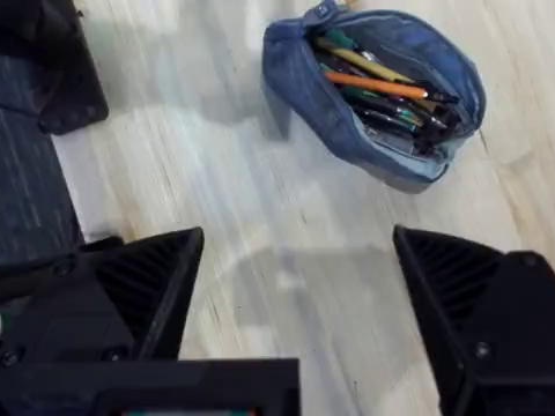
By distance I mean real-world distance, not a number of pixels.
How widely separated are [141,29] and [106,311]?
0.437 metres

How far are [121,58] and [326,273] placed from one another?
33.2 cm

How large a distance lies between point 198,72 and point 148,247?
1.170 ft

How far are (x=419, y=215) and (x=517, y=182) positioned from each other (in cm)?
11.0

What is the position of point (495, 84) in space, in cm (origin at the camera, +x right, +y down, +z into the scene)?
(23.6, -13.3, 44.7)

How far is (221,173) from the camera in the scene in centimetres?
46.9

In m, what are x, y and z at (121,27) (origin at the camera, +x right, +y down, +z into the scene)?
(-0.175, -0.205, 0.482)

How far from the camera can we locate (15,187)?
1427 mm

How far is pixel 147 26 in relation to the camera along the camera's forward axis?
18.87 inches

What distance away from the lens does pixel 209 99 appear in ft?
1.548

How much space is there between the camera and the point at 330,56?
16.53 inches

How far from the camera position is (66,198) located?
4.637ft

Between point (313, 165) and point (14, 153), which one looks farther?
point (14, 153)

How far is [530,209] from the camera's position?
1.449 feet

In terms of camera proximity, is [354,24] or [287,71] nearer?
[354,24]

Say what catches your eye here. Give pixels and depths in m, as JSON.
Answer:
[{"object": "bag", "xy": [376, 93], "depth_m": 0.420}]

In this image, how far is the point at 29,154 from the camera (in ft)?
4.675
